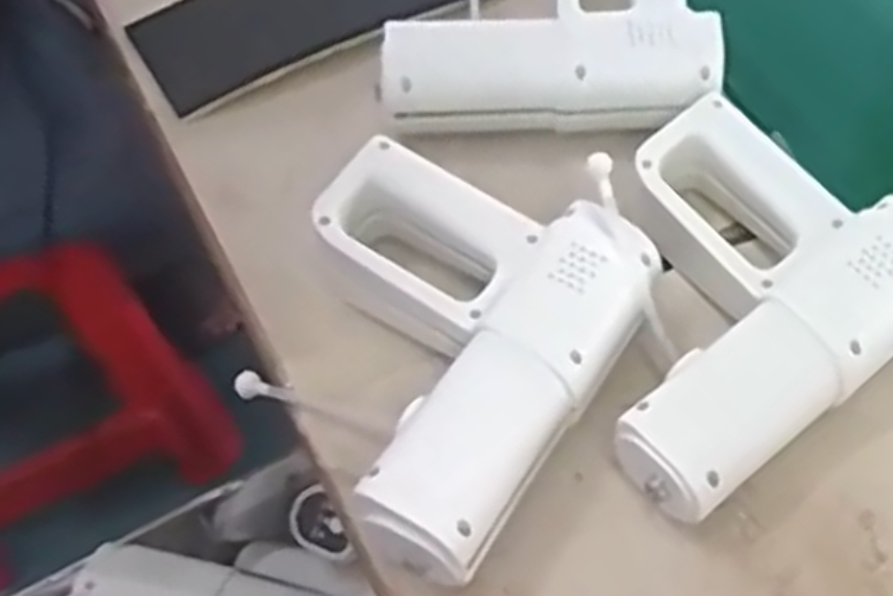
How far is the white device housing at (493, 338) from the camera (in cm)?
54.8
